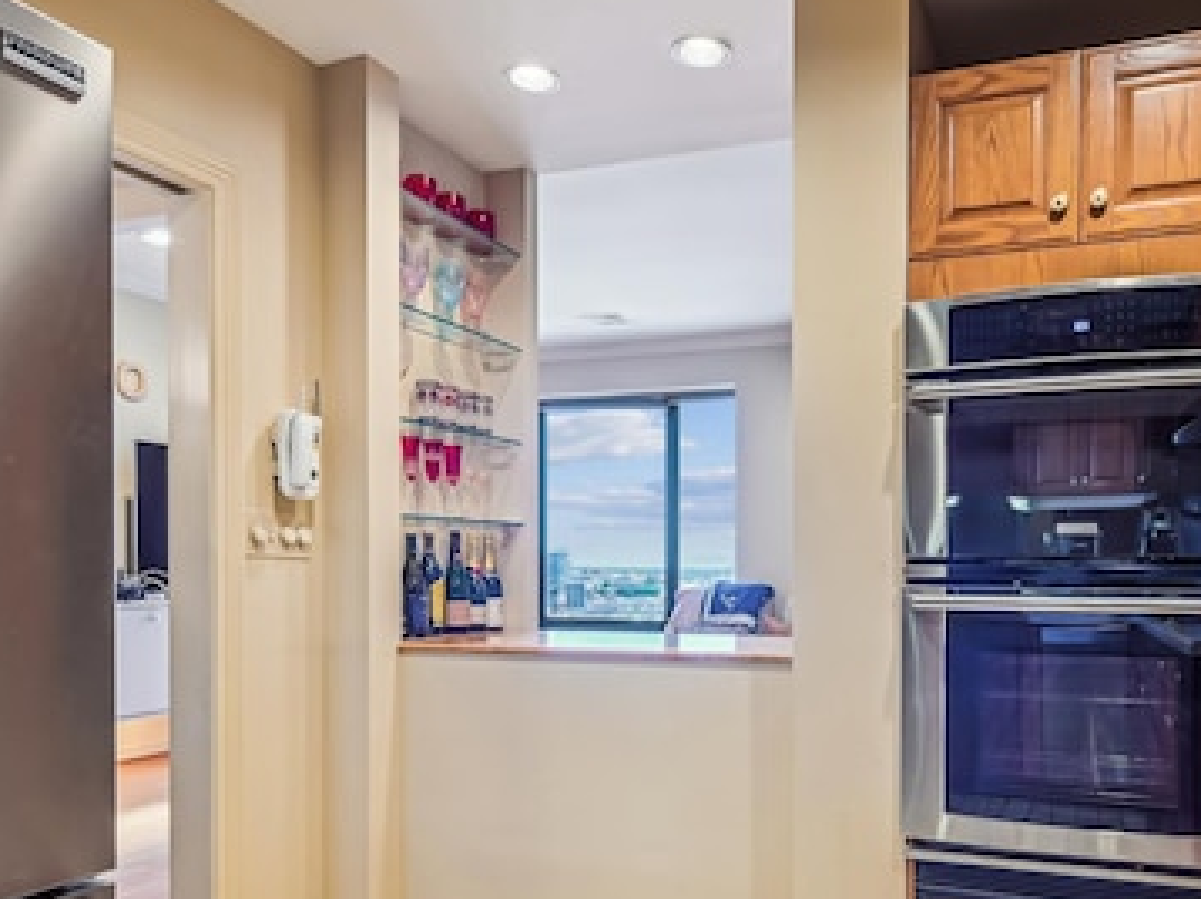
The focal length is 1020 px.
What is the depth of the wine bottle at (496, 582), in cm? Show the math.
Edge pixels: (493, 550), (496, 630)
Real size parallel to the image plane ≈ 26.9 cm
Size in pixels = √((496 - 493)² + (630 - 550)²) = 80 px
Depth = focal length × real size / size in pixels = 1020 × 26.9 / 80 = 343.0 cm
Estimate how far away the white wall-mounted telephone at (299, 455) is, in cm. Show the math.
Edge pixels: (297, 409), (294, 501)
Real size parallel to the image plane ≈ 23.3 cm
Size in pixels = √((297 - 294)² + (501 - 409)²) = 92 px
Depth = focal length × real size / size in pixels = 1020 × 23.3 / 92 = 258.3 cm
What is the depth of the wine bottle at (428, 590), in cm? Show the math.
Edge pixels: (427, 532), (424, 636)
Real size parallel to the image plane ≈ 30.6 cm
Size in pixels = √((427 - 424)² + (636 - 532)²) = 104 px
Depth = focal length × real size / size in pixels = 1020 × 30.6 / 104 = 300.1 cm
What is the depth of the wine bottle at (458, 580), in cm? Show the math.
Edge pixels: (458, 530), (458, 631)
Real size parallel to the image plane ≈ 31.3 cm
Size in pixels = 631 - 530 = 101 px
Depth = focal length × real size / size in pixels = 1020 × 31.3 / 101 = 316.1 cm
